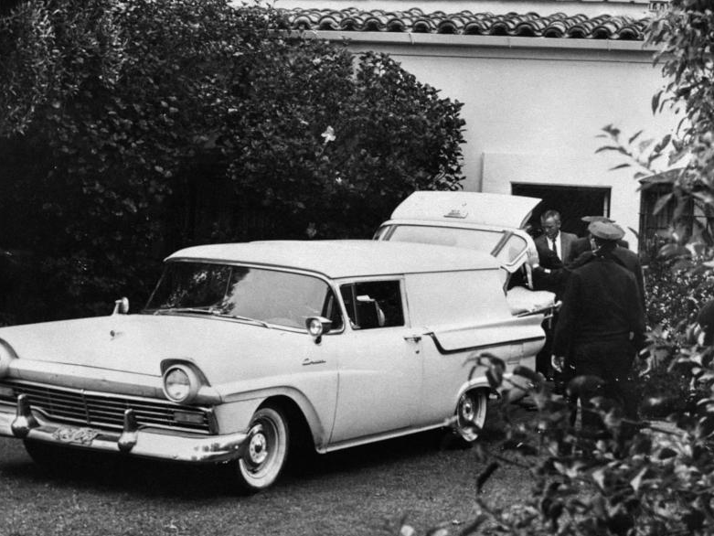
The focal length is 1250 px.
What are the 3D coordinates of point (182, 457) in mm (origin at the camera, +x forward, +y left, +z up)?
(7503, 1050, -1141)

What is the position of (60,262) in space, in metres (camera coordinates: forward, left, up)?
(12.47, 2.96, 0.05)

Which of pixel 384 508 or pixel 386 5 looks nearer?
pixel 384 508

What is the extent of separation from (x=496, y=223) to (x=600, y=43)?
3806 millimetres

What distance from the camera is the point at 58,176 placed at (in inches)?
487

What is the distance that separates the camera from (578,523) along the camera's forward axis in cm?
284

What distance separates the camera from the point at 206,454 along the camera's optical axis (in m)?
7.50

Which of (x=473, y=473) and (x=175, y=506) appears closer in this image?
(x=175, y=506)

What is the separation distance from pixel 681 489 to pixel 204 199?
11.9m

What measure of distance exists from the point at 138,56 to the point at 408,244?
12.5ft

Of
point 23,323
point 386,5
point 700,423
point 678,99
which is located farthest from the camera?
point 386,5

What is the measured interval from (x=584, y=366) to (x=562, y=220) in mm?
5584

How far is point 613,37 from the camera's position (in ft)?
48.0

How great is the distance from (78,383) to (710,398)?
5.34 m

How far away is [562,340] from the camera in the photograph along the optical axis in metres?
9.43

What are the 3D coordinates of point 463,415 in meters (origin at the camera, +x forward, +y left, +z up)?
(9.82, -0.84, -1.16)

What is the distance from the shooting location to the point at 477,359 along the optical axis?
2.87 metres

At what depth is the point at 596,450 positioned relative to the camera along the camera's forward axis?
2904 millimetres

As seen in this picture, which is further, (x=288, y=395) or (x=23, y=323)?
(x=23, y=323)

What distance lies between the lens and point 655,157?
10.8ft

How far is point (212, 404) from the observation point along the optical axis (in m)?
7.58

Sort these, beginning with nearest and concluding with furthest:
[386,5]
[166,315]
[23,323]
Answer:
[166,315] → [23,323] → [386,5]

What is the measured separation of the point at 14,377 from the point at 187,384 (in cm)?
137
